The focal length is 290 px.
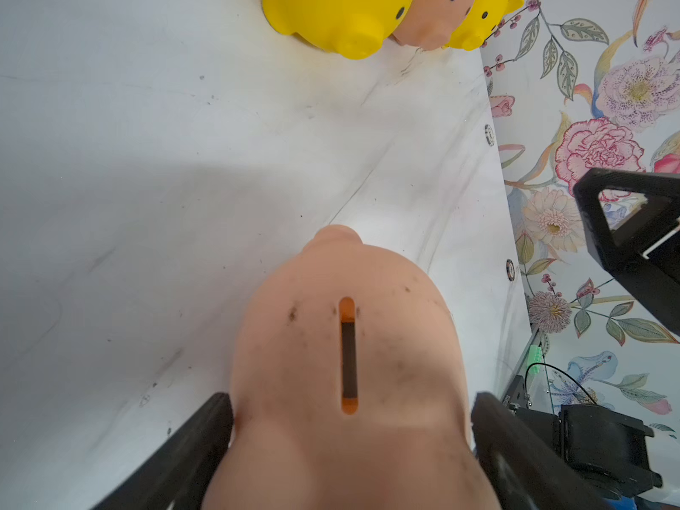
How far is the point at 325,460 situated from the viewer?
2.73 inches

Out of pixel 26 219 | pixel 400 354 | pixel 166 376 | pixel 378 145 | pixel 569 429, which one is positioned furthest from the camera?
pixel 569 429

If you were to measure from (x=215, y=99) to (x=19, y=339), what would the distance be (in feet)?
0.444

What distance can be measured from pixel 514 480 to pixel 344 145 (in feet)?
0.741

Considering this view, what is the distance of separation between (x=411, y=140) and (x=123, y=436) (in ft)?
1.086

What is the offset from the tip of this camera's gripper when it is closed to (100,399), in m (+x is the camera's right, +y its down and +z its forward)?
(-0.102, 0.007, 0.026)

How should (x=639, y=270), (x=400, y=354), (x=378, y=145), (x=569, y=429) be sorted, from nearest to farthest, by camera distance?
(x=400, y=354)
(x=639, y=270)
(x=378, y=145)
(x=569, y=429)

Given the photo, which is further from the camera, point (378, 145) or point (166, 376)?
point (378, 145)

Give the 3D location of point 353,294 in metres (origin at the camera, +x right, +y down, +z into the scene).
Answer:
(0.004, 0.011, 0.087)

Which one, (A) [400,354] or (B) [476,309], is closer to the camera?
(A) [400,354]

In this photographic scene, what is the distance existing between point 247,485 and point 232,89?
7.35 inches

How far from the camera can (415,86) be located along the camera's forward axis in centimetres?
35.0

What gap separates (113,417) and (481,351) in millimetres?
411

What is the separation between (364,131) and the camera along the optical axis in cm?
26.7

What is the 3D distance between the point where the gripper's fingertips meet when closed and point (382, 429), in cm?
2.6

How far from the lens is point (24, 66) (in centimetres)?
11.7

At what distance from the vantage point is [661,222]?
0.156 meters

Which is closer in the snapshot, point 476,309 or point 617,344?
point 476,309

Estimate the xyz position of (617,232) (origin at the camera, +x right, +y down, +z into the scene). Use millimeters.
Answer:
(176, -14, 172)

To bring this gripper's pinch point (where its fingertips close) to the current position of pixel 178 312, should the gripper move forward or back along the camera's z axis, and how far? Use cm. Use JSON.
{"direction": "forward", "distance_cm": 4.9}

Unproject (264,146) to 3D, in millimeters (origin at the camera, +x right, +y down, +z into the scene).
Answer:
(-49, -67, 189)

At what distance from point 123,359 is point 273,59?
0.192m

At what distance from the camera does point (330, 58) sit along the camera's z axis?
245 mm

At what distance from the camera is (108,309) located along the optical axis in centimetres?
12.7

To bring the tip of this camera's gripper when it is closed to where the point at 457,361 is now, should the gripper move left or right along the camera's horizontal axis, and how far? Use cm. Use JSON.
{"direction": "right", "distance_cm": 3.2}

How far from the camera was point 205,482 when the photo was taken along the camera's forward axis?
0.085 metres

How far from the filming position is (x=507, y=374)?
46.5 centimetres
